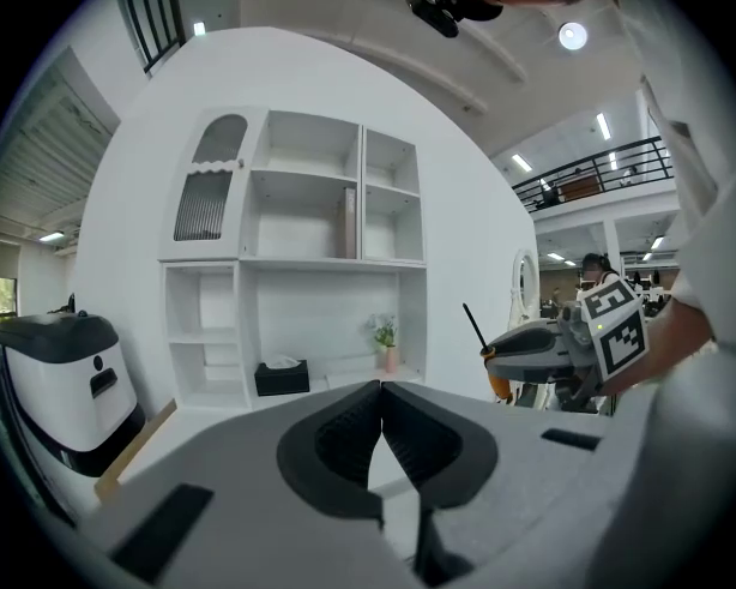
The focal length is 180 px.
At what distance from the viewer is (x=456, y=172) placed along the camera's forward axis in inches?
43.60

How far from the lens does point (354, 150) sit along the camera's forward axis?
0.674 metres

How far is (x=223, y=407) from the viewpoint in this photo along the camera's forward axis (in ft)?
1.540

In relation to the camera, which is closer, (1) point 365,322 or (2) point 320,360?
(2) point 320,360

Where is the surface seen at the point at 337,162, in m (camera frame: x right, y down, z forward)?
(-0.166, -0.694, 0.827)

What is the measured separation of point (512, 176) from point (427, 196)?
15.373 ft

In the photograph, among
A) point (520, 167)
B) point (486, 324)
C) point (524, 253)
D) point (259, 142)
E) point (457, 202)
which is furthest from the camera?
point (520, 167)

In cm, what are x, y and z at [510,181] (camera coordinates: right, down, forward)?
(360.2, -290.9, 343.2)

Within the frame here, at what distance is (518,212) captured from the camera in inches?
59.07

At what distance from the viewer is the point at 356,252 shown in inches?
24.77

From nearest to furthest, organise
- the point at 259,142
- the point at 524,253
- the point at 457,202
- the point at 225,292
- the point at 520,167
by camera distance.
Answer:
the point at 259,142 → the point at 225,292 → the point at 457,202 → the point at 524,253 → the point at 520,167

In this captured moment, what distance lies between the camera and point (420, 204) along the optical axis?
2.374ft

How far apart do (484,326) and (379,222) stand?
3.536 ft

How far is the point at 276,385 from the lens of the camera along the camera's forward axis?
2.038ft

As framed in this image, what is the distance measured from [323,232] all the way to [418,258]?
456 mm

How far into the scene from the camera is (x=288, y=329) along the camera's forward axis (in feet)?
2.528

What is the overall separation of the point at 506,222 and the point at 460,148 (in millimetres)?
788

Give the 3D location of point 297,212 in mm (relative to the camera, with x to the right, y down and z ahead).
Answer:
(-325, -376, 771)

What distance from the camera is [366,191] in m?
0.684

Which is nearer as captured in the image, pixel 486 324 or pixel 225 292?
pixel 225 292

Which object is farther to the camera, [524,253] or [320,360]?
[524,253]

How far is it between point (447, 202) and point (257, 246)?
44.59 inches

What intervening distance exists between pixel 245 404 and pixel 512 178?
5.995 m
